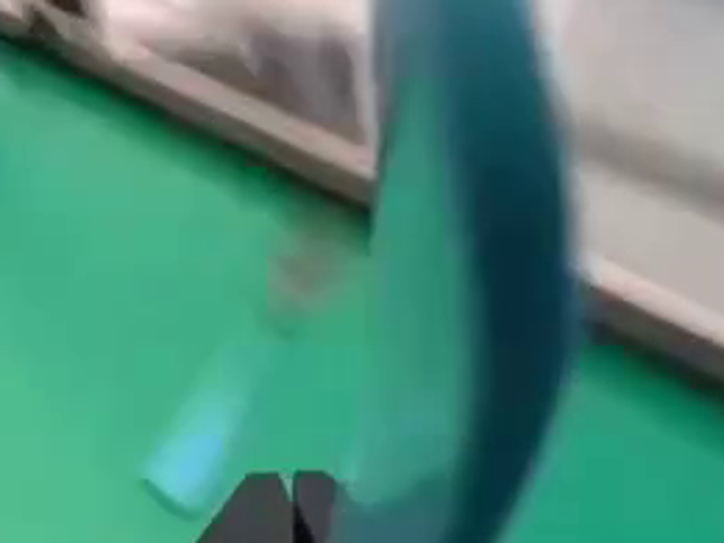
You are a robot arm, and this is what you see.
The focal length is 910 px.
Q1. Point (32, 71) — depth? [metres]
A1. 0.576 m.

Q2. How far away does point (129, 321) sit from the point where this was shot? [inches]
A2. About 16.5 in.

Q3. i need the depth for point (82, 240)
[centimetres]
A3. It's 45.8 cm away.

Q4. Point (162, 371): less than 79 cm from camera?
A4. Yes.

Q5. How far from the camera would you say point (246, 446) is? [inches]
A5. I'd estimate 14.7 in.

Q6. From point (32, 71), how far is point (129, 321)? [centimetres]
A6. That's roughly 24.4 cm.

